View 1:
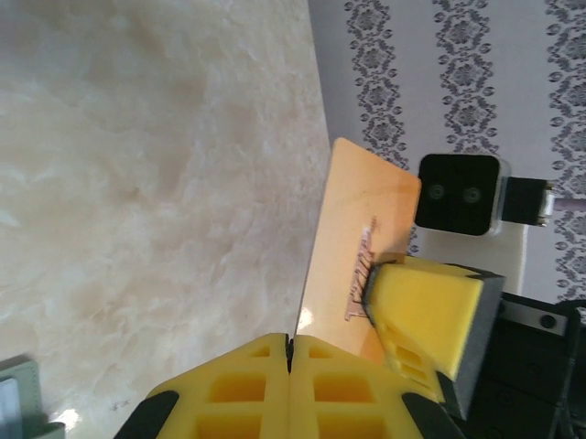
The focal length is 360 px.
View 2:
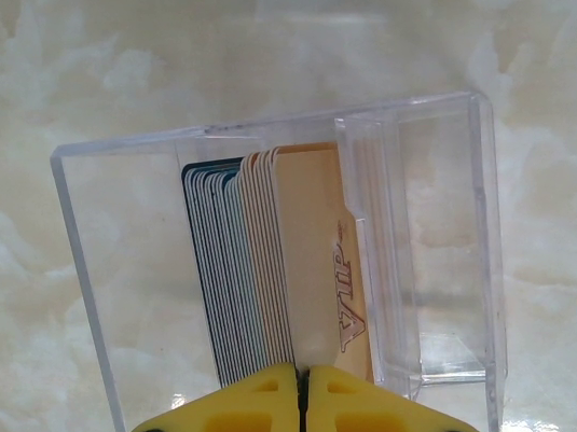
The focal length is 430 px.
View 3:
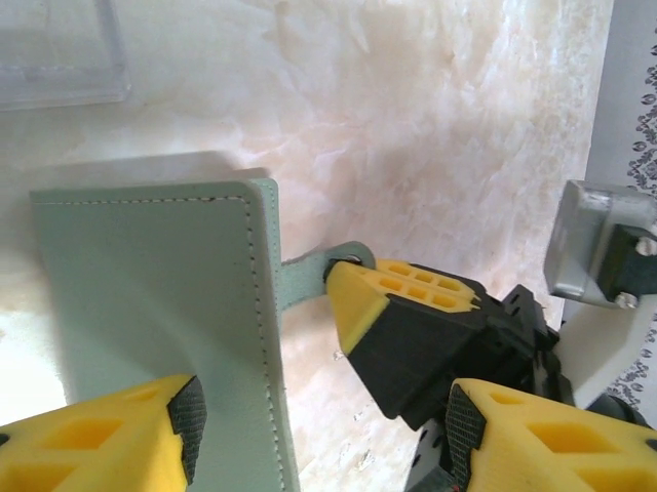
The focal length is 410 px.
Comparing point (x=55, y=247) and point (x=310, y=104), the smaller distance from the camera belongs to point (x=55, y=247).
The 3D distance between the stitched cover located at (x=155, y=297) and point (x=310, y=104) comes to 11.6 cm.
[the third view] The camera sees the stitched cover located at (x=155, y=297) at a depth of 9.9 cm.
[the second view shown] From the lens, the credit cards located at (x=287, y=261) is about 8.4 cm away.
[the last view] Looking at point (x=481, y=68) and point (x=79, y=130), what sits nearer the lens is point (x=79, y=130).
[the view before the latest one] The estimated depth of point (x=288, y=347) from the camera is 8.6 cm.
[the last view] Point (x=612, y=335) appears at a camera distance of 13.9 cm.
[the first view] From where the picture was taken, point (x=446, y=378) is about 11.4 cm away.
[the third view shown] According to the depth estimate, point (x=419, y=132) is 24.2 cm from the camera.
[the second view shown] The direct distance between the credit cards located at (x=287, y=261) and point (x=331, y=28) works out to 9.8 cm.
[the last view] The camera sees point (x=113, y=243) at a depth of 10.1 cm.
